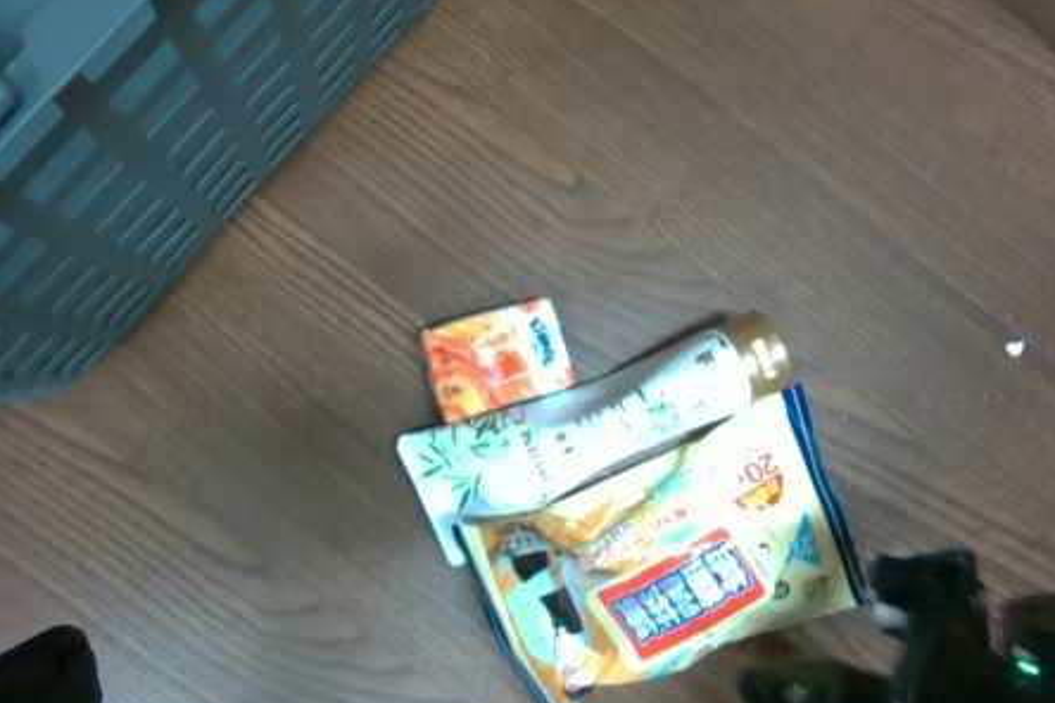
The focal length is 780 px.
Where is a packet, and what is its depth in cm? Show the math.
Position in the image: (497, 352)
Edge pixels: (431, 378), (561, 338)
Apparent size = sqrt((561 - 431)**2 + (378 - 338)**2) = 136 px
True size ~ 7.3 cm
Depth = focal length * true size / apparent size = 780 * 7.3 / 136 = 41.9 cm
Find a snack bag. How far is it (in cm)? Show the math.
Position in the image: (687, 556)
Edge pixels: (502, 642), (835, 502)
Apparent size = sqrt((835 - 502)**2 + (642 - 502)**2) = 361 px
True size ~ 20.2 cm
Depth = focal length * true size / apparent size = 780 * 20.2 / 361 = 43.6 cm
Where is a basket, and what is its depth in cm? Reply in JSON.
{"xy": [10, 129], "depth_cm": 19.3}
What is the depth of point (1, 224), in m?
0.230
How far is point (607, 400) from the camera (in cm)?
41.4
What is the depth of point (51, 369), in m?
0.362
